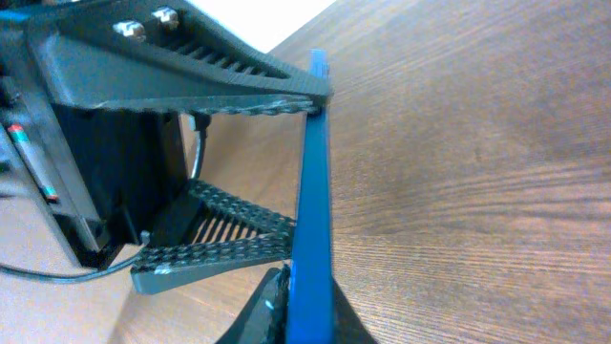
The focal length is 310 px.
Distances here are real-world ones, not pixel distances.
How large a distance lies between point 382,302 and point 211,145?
0.610 meters

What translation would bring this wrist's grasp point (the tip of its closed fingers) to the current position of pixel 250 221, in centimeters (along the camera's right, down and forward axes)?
(-2.7, -0.8, 7.0)

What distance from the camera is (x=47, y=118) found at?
0.091m

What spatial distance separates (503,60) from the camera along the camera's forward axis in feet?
0.813

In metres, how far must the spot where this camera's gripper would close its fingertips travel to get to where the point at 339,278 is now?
0.192

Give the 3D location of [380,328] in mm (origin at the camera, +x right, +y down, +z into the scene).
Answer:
(57, 115, 225)

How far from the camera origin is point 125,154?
0.412 ft

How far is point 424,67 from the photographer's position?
12.32 inches

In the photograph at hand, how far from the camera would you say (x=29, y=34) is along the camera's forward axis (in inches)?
3.03

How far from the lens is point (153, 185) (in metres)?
0.154

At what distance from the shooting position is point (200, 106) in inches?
3.72

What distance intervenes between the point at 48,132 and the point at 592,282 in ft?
0.788

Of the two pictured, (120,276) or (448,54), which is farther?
(120,276)

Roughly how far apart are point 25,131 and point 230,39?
0.240ft

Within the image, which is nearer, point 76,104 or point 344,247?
point 76,104

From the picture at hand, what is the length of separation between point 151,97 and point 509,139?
0.747 feet

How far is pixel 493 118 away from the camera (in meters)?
0.232

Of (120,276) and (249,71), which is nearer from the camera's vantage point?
(249,71)

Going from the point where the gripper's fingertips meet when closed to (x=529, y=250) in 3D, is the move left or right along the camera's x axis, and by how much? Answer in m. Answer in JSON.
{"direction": "right", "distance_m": 0.132}

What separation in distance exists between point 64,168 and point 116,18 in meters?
0.052

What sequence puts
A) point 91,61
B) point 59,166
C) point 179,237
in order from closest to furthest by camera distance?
point 91,61
point 59,166
point 179,237

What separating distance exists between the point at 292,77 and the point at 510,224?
0.561 feet

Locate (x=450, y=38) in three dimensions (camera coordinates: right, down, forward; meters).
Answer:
(0.146, -0.131, 0.305)

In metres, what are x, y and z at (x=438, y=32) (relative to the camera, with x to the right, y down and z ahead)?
(0.141, -0.144, 0.320)

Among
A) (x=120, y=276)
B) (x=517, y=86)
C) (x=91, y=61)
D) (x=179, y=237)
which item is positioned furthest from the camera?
(x=120, y=276)

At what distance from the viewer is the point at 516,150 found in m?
0.209

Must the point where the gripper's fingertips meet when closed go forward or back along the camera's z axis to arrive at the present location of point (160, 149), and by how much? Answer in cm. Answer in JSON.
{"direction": "forward", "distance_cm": 5.4}
